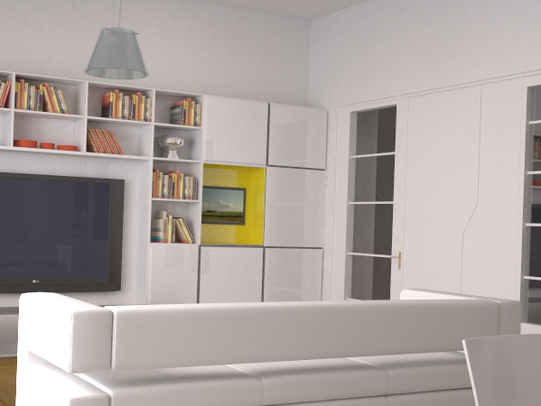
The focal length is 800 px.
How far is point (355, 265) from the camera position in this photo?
8608 millimetres

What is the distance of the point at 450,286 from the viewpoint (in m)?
7.04

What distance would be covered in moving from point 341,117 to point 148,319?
17.7 ft

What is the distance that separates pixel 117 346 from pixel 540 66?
439 cm

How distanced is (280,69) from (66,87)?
2.47 m

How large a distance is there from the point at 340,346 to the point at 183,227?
13.3 feet

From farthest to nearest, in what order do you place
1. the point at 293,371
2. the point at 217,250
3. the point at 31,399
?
the point at 217,250 → the point at 293,371 → the point at 31,399

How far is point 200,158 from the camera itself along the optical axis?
783 centimetres

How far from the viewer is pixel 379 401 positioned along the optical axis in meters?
4.04

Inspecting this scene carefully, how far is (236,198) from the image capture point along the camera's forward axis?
834 cm

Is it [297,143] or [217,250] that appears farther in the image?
[297,143]

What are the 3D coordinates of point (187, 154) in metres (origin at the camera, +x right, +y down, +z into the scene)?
(-0.84, -0.49, 8.04)

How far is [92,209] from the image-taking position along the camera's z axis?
7.41m

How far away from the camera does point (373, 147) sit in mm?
8748

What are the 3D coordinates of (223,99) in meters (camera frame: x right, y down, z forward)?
(-0.47, -1.02, 7.93)

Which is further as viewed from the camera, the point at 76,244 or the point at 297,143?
the point at 297,143

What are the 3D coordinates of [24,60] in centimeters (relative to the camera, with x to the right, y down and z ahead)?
(-226, -131, 724)

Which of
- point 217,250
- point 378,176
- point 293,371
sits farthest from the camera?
point 378,176

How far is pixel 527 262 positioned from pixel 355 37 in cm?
306

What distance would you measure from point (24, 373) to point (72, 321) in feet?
2.36

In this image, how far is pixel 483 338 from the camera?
2329mm

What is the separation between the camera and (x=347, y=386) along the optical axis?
3.93 meters

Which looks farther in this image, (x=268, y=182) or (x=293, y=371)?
(x=268, y=182)
